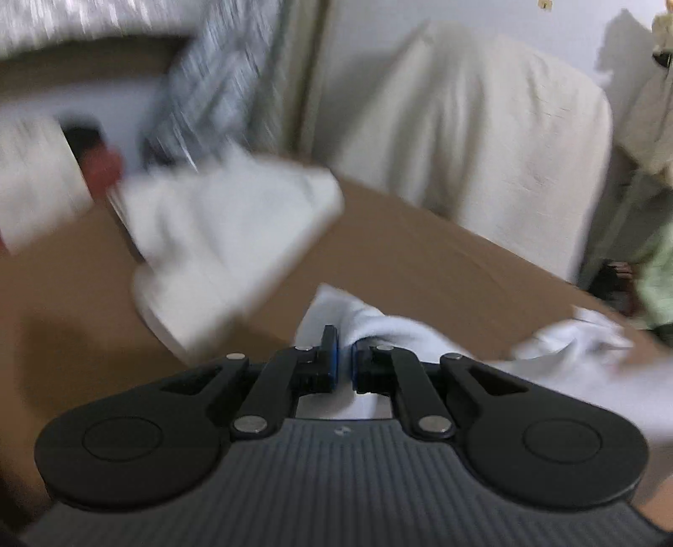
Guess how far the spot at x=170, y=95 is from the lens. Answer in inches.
28.1 inches or so.

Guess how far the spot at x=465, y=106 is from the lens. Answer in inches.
27.9 inches or so.

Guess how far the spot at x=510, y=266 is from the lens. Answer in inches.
25.6 inches or so.

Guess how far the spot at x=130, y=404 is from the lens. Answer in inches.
2.3 inches or so.

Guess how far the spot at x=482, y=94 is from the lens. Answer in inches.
26.6 inches or so.

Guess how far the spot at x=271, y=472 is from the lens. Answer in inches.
1.9 inches or so.

